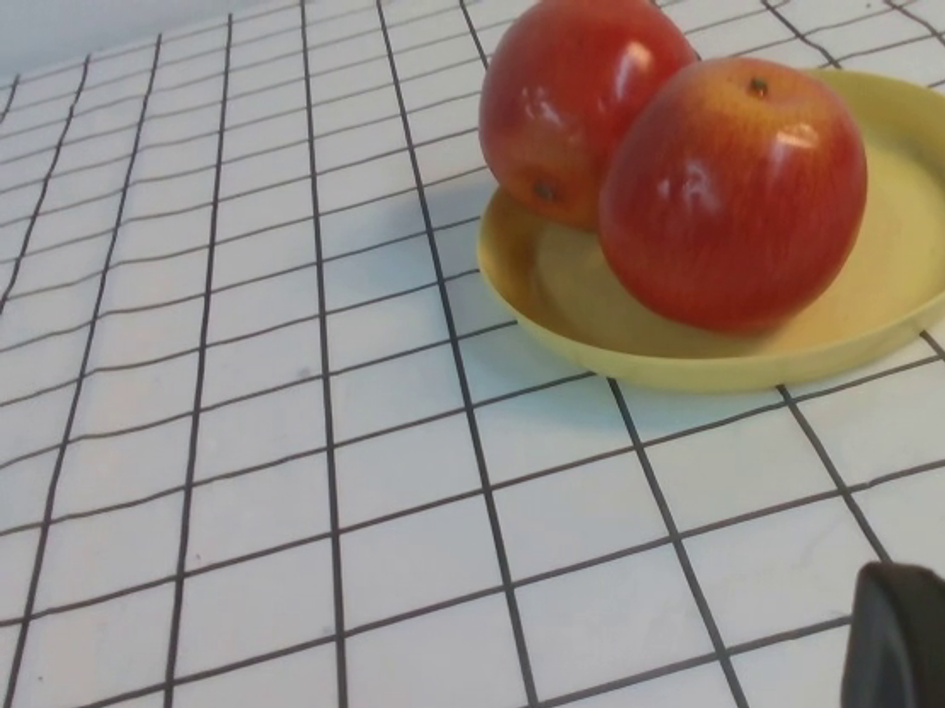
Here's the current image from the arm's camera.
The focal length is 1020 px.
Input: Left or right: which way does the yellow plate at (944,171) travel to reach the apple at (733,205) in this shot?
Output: left
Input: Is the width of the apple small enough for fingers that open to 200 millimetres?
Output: Yep.
